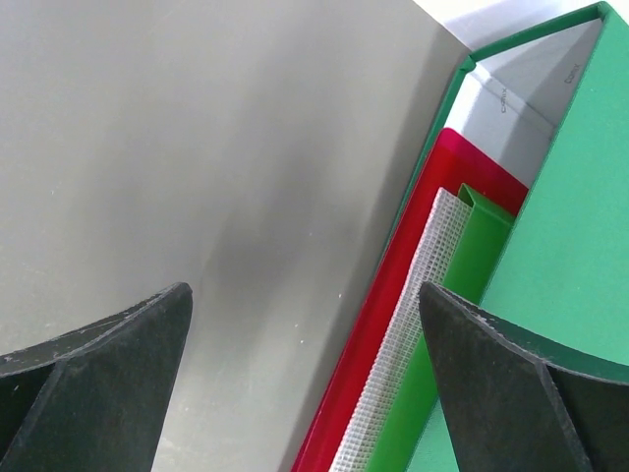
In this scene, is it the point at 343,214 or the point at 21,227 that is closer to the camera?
the point at 21,227

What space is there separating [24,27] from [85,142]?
41mm

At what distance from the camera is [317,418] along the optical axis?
19.1 cm

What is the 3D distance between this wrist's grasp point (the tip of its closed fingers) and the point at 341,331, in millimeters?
53

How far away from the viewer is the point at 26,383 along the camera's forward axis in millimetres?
63

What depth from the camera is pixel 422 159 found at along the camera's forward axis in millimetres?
202

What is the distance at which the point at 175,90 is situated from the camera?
0.494 feet

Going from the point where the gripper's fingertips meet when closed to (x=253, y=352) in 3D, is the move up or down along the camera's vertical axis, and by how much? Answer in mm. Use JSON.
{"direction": "down", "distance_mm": 31}

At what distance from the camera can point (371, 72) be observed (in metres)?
0.183

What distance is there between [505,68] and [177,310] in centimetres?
20.1

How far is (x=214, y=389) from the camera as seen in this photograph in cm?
16.9

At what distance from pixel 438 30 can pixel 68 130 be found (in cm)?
17.6

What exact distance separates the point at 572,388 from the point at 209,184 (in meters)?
0.137

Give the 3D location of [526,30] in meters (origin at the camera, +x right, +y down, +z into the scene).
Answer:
(0.101, -0.099, 0.182)

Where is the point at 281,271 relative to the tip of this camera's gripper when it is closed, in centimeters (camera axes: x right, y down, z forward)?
(-1.1, -0.5, 2.7)

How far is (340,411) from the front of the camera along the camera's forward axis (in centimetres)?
19.5

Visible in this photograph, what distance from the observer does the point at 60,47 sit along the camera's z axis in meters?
0.134

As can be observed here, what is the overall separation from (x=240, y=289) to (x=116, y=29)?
111 mm

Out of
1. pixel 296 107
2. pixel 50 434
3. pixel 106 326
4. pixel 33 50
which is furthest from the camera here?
pixel 296 107

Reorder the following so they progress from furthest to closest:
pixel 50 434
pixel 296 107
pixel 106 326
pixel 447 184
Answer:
pixel 447 184 → pixel 296 107 → pixel 106 326 → pixel 50 434

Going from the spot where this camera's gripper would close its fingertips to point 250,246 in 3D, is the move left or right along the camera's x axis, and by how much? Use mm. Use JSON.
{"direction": "left", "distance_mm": 24}

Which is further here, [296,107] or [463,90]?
[463,90]

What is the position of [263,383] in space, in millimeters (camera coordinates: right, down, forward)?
(-23, 67, 179)

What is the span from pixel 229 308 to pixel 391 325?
8.6 centimetres

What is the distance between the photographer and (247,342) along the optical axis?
173 millimetres

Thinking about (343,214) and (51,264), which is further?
(343,214)

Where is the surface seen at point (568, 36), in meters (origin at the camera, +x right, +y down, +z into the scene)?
(0.115, -0.092, 0.173)
